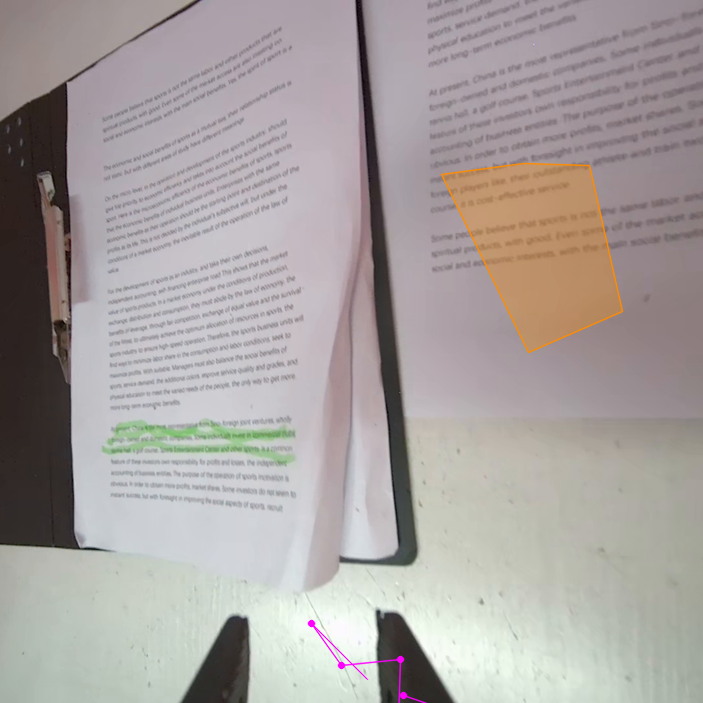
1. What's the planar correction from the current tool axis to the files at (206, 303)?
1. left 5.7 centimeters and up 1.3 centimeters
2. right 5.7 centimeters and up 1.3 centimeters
1. left 5.7 centimeters and up 1.3 centimeters
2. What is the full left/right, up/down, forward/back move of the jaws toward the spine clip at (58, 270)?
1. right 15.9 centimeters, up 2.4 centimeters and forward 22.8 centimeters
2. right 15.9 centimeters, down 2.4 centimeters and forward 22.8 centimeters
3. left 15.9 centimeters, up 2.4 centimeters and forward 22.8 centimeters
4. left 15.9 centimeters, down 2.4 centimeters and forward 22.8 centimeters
3. left 15.9 centimeters, up 2.4 centimeters and forward 22.8 centimeters
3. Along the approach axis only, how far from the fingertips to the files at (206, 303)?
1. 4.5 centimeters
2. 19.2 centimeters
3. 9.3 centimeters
2. 19.2 centimeters
